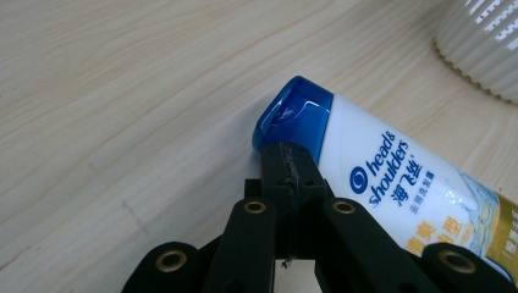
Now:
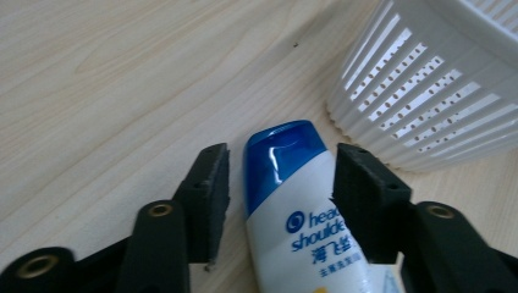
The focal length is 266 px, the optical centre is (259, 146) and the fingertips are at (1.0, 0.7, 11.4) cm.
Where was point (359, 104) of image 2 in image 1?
[487, 24]
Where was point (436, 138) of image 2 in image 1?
out of view
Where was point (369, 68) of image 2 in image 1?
out of view
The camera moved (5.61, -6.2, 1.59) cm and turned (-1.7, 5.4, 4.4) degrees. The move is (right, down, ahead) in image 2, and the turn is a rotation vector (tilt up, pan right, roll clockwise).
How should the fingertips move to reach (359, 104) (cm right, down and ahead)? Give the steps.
Match in image 1: (487, 24)
Lens distortion: small
Without the rotation = (487, 24) rotated by (1.7, -5.4, -4.4) degrees = (440, 8)
Parallax in y = 8 − 104 = -96 px
Pixels from centre = 8 − 146 = -138 px
Depth = (focal length × move down − pixels from centre × move ahead) / parallax = (266 × (-6.2) − (-138) × 1.59) / (-96) = (-1649.2 − (-219.42)) / (-96) = -1429.78 / (-96) = 14.9 cm
Right of the camera = (x − centre x) × depth / focal length = (359 − 259) × 14.9 / 266 = 5.6 cm
Down from the camera = (y − centre y) × depth / focal length = (104 − 146) × 14.9 / 266 = -2.4 cm
From the fingertips = (right, down, depth) − fingertips = (5.6, -2.4, 14.9) − (1.0, 0.7, 11.4) = (4.6, -3.1, 3.5) cm
Would the fingertips close on that exact spot? no
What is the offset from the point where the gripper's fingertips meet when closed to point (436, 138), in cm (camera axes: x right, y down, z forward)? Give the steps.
Match in image 1: out of view, so can't triangulate
Depth by eye ≈ 13.1 cm
Right of the camera = (x − centre x) × depth / focal length = (436 − 259) × 13.1 / 266 = 8.7 cm
Down from the camera = (y − centre y) × depth / focal length = (138 − 146) × 13.1 / 266 = -0.4 cm
From the fingertips = (right, down, depth) − fingertips = (8.7, -0.4, 13.1) − (1.0, 0.7, 11.4) = (7.7, -1.1, 1.7) cm
Would the fingertips close on that exact spot? no
